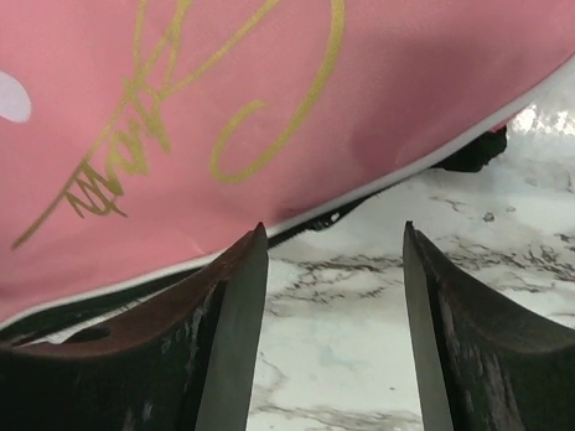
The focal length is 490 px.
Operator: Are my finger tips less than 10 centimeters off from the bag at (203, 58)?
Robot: Yes
